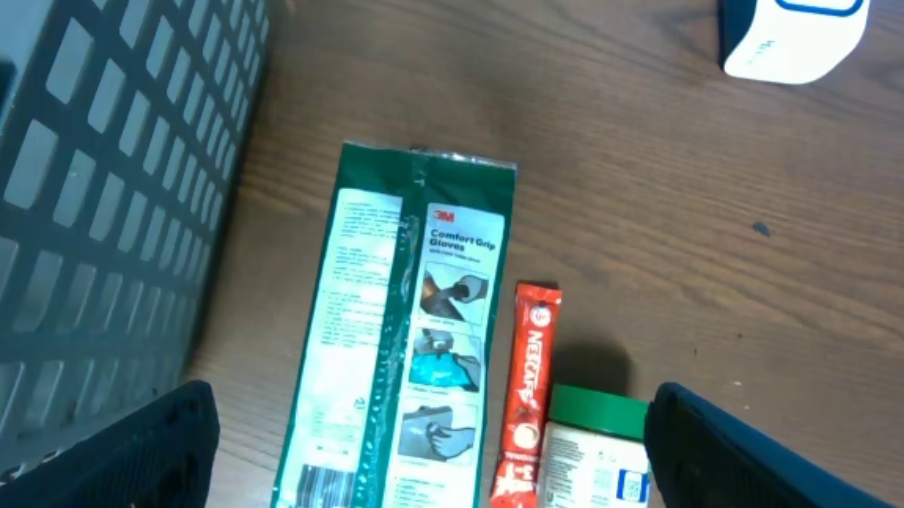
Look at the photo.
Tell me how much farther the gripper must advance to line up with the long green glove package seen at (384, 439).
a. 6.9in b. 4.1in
a. 6.9in
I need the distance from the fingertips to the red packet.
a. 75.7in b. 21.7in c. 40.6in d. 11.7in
d. 11.7in
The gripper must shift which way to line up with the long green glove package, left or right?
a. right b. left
b. left
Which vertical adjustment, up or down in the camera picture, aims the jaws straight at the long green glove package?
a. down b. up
a. down
